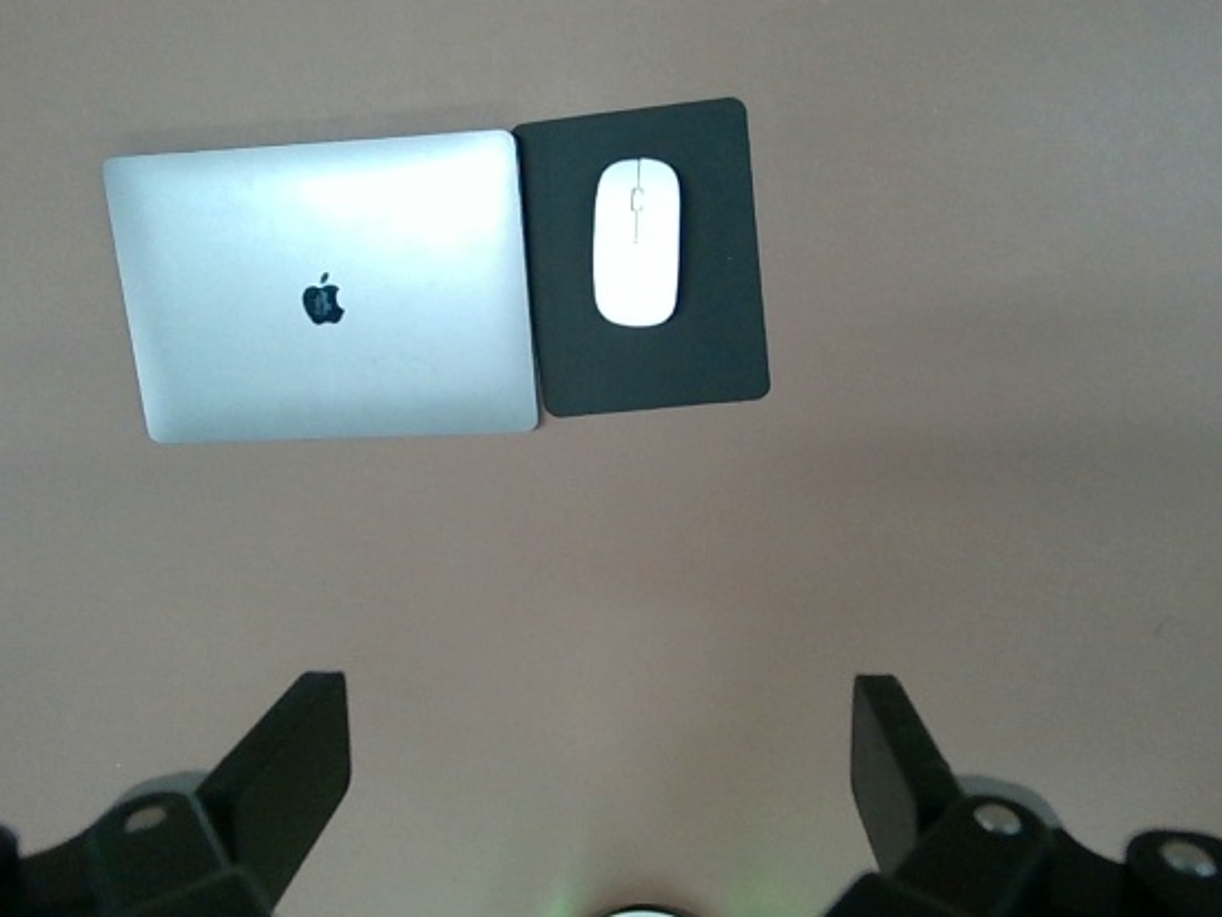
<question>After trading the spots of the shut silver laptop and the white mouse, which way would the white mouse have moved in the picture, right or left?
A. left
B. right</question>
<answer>A. left</answer>
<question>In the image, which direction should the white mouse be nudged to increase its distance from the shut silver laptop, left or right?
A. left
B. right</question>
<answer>B. right</answer>
